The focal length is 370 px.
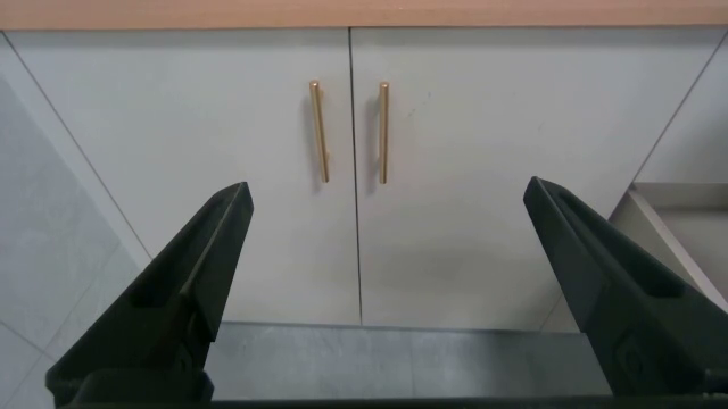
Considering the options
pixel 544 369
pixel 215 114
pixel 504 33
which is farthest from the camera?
pixel 544 369

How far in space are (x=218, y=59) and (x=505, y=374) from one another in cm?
79.1

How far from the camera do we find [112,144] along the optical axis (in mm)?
472

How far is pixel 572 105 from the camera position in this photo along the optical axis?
40.6 centimetres

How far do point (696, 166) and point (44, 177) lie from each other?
830 millimetres

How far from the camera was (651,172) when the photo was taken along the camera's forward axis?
470 millimetres

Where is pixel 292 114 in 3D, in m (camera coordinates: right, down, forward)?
(-0.079, -0.107, 0.427)

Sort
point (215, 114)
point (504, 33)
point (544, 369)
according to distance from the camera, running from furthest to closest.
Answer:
point (544, 369)
point (215, 114)
point (504, 33)

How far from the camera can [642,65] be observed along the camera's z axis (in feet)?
1.229

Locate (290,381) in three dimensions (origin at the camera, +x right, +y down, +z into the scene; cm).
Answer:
(-15.2, 36.8, 78.9)

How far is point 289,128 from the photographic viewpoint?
0.441m

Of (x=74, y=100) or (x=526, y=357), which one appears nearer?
(x=74, y=100)

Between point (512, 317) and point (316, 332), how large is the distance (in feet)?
1.384

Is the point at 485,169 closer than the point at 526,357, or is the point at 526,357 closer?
the point at 485,169

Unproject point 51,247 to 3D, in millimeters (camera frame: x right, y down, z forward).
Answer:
(-419, 53, 500)

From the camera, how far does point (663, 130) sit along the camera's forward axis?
42.6cm

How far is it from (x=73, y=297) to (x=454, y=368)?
702 millimetres

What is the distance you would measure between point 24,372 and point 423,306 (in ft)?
1.937

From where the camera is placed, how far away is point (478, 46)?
1.197 feet

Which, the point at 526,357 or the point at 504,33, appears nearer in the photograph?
the point at 504,33

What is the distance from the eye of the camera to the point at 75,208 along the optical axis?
0.531 m

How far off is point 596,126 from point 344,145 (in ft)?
0.960

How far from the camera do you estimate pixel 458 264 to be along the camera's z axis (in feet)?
1.987
